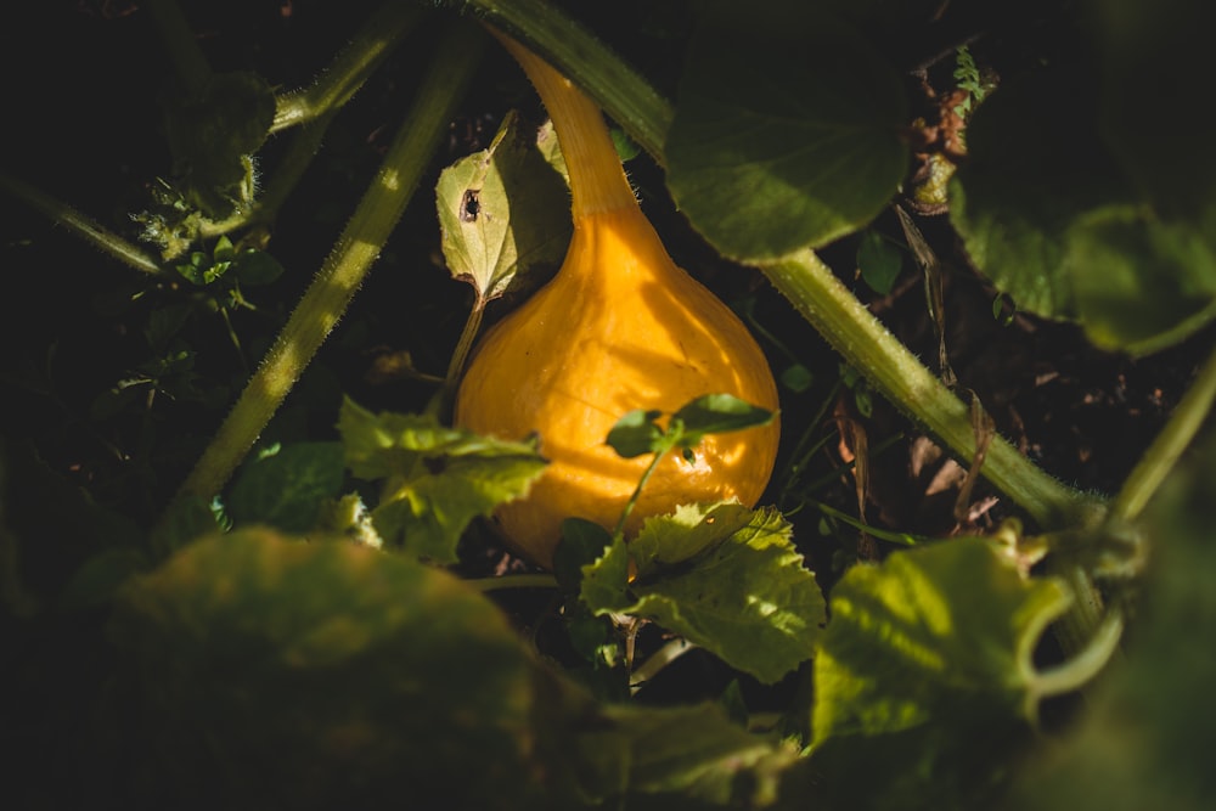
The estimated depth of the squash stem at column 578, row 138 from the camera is 590 mm.
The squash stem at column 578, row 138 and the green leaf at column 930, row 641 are 267 mm apart.
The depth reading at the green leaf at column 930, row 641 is 456 mm.
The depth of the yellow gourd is 565 mm.
